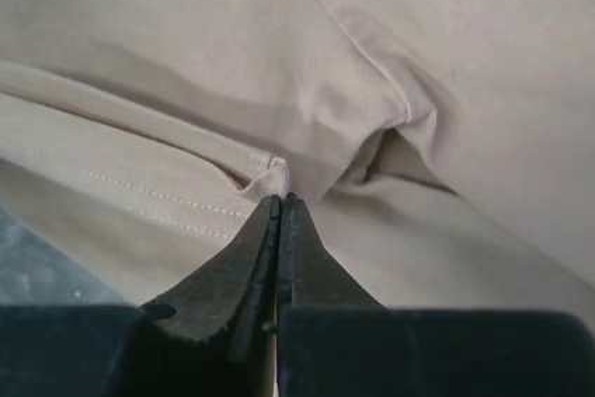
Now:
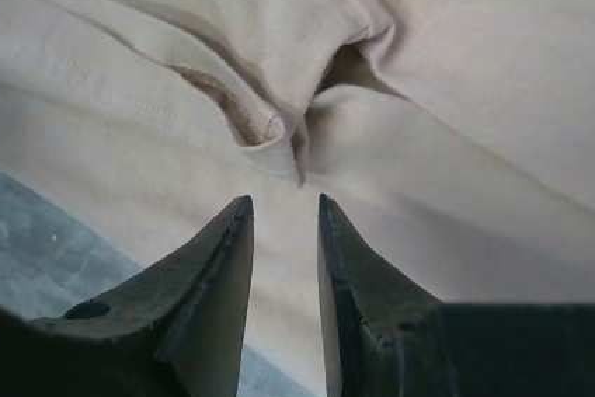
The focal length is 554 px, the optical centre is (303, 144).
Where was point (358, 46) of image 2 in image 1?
[402, 134]
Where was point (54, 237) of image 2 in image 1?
[77, 293]
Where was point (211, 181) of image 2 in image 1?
hidden
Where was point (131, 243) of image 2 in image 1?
hidden
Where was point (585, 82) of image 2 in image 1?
out of view
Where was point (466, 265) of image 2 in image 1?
hidden
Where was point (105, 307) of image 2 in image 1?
on the gripper
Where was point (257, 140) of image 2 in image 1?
moved
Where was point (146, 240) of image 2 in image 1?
hidden
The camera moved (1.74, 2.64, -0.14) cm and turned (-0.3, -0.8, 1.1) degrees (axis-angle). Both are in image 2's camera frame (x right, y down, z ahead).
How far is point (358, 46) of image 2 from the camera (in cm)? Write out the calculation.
Match in image 1: (402, 134)
Lens distortion: small
With the camera's turn undone = (402, 134) rotated by (0.3, 0.8, -1.1) degrees = (410, 129)
Shift in y = 129 - 46 = 83 px
Pixels from centre = 129 - 144 = -15 px
Depth = (focal length · move down - pixels from centre · move ahead) / shift = (554 · 2.64 - (-15) · (-0.14)) / 83 = (1462.56 - 2.1) / 83 = 1460.46 / 83 = 17.6 cm
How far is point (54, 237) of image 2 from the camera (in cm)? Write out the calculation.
Match in image 1: (77, 293)
Lens distortion: small
With the camera's turn undone = (77, 293) rotated by (0.3, 0.8, -1.1) degrees = (89, 293)
Shift in y = 293 - 237 = 56 px
Pixels from centre = 293 - 144 = 149 px
Depth = (focal length · move down - pixels from centre · move ahead) / shift = (554 · 2.64 - 149 · (-0.14)) / 56 = (1462.56 - (-20.86)) / 56 = 1483.42 / 56 = 26.5 cm
